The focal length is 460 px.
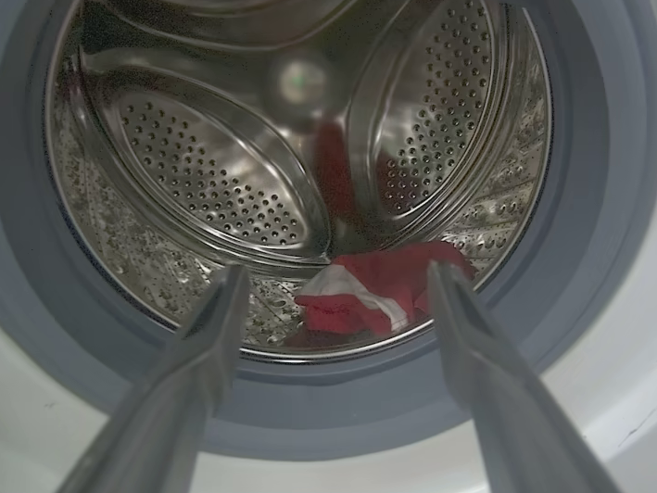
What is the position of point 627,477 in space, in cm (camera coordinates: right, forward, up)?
(20.9, 30.3, -16.2)

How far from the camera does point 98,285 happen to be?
0.314 m

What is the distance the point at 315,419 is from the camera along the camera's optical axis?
1.005 feet

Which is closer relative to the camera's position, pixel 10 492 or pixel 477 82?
pixel 10 492

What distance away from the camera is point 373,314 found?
45.6 centimetres

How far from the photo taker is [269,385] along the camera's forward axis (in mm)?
337

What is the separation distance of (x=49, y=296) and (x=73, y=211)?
8.1 cm

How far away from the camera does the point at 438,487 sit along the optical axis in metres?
0.330

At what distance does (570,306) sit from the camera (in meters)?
0.251

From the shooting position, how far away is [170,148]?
0.610 m

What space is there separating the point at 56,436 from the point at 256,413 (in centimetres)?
12.1

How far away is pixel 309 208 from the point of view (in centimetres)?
64.9

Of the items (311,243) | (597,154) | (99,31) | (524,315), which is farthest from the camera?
(311,243)

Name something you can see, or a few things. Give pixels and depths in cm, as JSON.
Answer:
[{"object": "steel drum", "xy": [204, 170], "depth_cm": 62.6}]

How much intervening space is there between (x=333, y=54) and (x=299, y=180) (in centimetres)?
16.7

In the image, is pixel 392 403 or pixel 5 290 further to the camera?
pixel 392 403

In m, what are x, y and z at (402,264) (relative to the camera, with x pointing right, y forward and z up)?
(0.085, 0.521, -0.021)

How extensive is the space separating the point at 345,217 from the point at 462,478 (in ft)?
1.305
